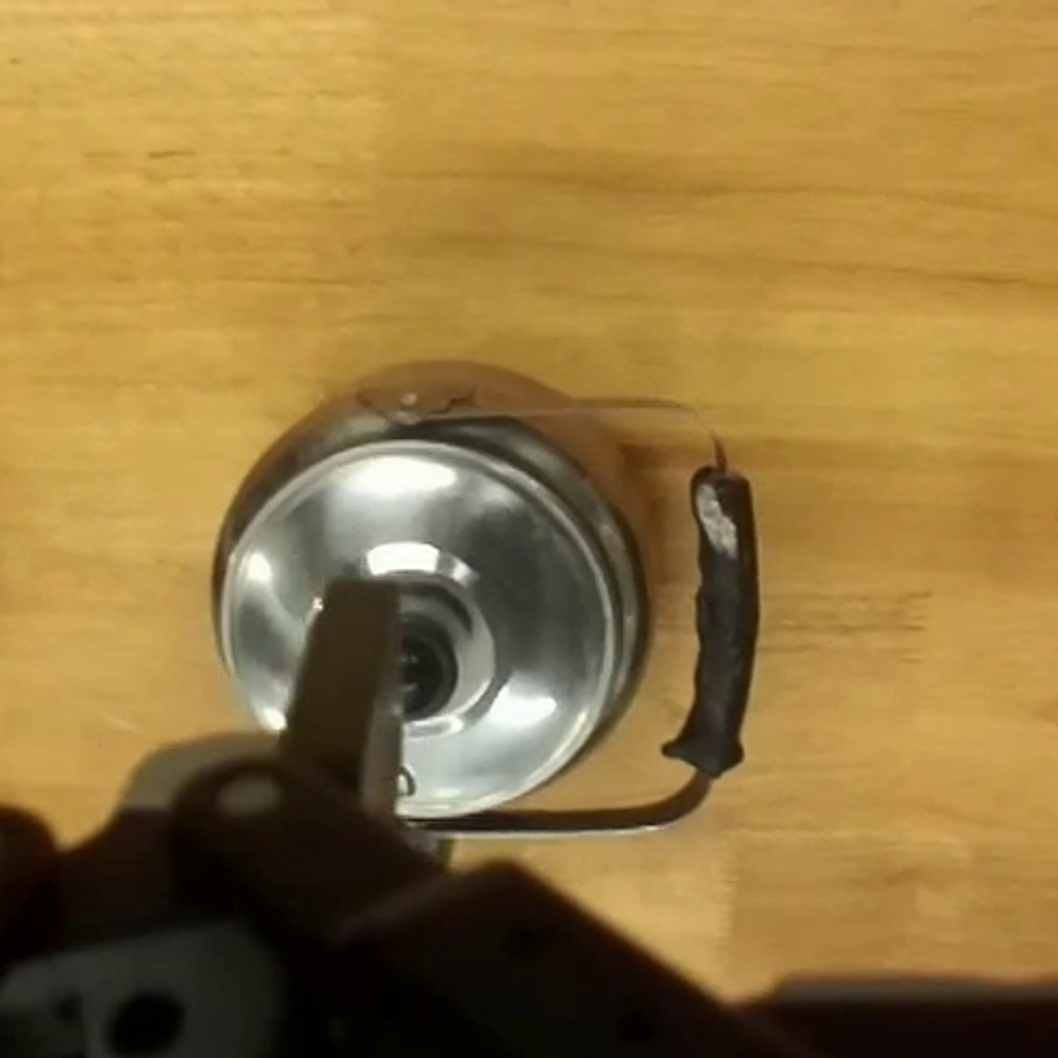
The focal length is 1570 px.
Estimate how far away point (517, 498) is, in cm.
34.7
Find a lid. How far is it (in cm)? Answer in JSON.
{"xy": [417, 513], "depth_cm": 34.8}
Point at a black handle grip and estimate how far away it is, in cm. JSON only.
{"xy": [728, 559], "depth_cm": 35.9}
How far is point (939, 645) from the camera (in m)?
0.437
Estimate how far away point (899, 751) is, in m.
0.446
